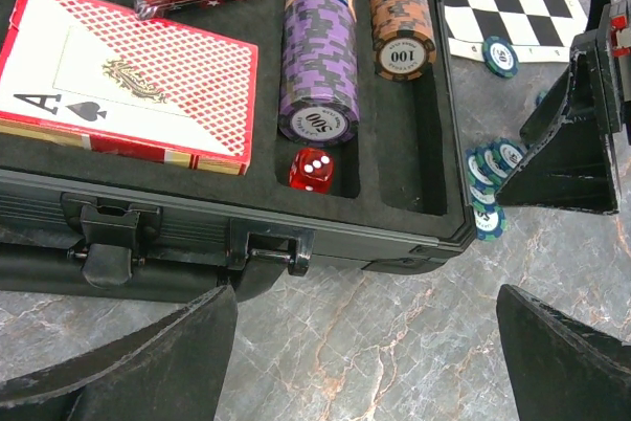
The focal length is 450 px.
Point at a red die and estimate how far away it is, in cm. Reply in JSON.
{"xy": [314, 171], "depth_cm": 21.4}
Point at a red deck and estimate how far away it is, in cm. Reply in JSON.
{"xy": [120, 83], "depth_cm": 17.4}
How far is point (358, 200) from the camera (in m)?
0.212
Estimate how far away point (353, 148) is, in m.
0.228
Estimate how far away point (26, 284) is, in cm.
18.6
